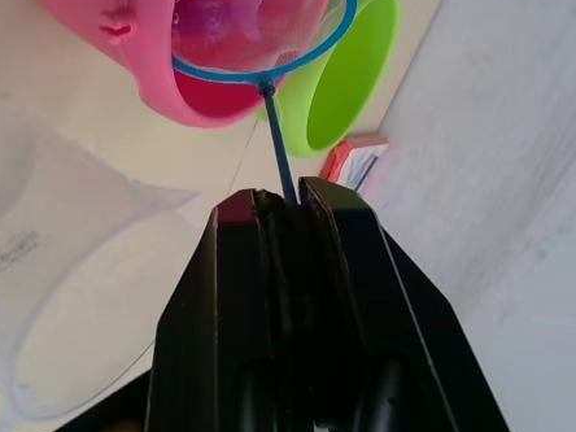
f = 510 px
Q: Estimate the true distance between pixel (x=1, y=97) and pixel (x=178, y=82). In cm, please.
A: Approximately 9.7 cm.
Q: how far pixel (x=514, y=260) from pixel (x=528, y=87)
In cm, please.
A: Straight line: 24.9 cm.
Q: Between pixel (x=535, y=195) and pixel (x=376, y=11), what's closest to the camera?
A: Pixel (x=376, y=11) is closer.
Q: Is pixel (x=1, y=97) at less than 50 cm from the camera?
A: yes
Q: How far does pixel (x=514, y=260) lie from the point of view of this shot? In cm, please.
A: It's 77.6 cm away.
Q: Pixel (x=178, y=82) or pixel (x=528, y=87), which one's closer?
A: Pixel (x=178, y=82), I think.
